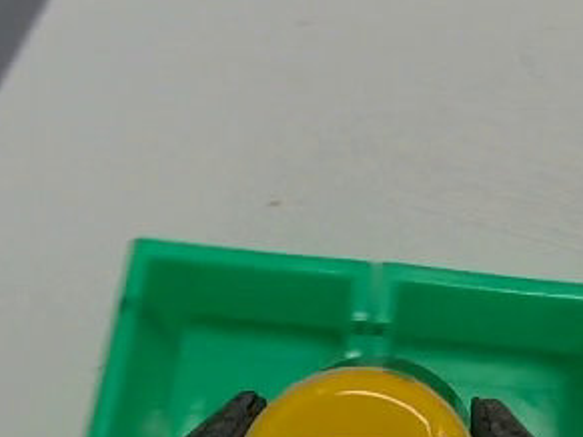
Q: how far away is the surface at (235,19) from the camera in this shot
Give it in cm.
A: Roughly 55.7 cm.
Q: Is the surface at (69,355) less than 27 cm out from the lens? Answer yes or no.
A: no
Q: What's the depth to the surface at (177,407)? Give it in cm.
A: Maybe 43.6 cm.
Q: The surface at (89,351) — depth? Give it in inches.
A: About 18.2 in.
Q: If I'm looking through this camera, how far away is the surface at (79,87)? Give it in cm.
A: Around 54.6 cm.
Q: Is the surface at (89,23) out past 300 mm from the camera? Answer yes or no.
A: yes
